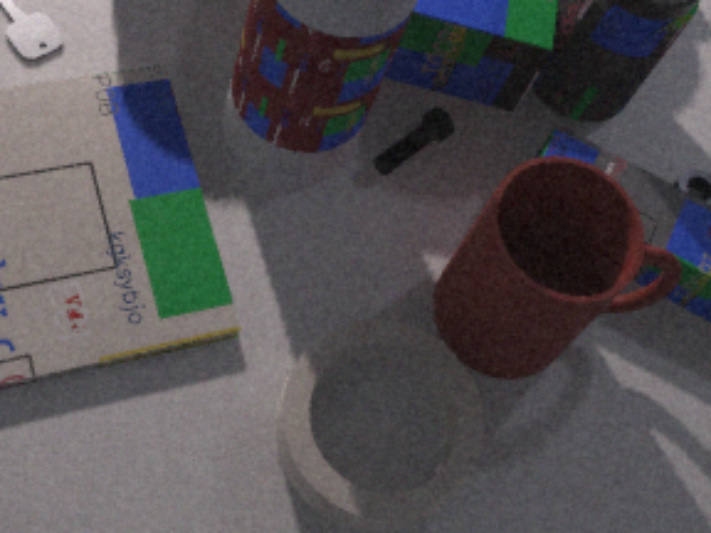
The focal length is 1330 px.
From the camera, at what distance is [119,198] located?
2.286 feet

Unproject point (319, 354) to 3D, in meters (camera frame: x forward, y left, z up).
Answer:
(0.669, 0.018, -0.043)

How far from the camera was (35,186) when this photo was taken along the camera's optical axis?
2.263ft

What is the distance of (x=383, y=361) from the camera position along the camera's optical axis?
70.1 cm

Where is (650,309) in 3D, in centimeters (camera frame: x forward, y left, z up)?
(74.8, -16.7, -2.4)

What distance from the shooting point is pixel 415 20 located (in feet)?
2.359

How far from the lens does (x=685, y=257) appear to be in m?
0.719

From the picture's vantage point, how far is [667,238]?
2.367 feet

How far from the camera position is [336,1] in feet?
1.884

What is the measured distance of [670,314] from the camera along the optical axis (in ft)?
2.459

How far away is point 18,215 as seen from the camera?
68.1cm
